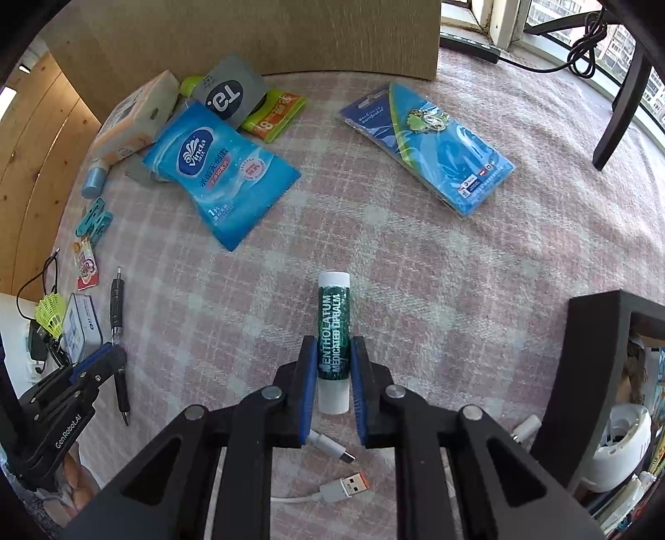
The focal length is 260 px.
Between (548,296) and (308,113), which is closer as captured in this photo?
(548,296)

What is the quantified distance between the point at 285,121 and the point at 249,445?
0.19m

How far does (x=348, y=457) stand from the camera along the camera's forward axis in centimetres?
11.2

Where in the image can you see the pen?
(116, 299)

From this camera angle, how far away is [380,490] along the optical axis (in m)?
0.11

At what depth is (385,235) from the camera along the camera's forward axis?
0.435 ft

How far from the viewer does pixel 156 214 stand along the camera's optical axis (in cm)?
17.4

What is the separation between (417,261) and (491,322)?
5.2 centimetres

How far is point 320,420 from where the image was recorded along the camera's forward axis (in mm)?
124

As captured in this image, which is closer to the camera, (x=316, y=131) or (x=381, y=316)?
(x=381, y=316)

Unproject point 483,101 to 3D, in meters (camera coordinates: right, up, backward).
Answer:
(0.113, 0.131, -0.133)

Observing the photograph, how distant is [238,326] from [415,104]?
0.594 ft

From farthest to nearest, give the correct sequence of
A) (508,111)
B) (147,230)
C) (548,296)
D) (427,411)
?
(147,230)
(508,111)
(548,296)
(427,411)

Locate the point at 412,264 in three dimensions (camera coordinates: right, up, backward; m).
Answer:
(0.041, 0.006, -0.127)

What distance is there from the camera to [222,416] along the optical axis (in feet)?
0.22

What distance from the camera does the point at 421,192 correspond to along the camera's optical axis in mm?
132

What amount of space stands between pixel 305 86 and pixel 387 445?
0.760 ft

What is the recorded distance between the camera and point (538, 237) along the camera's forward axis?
113 mm

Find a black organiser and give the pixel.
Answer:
[599, 353]

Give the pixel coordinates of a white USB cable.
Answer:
[333,490]
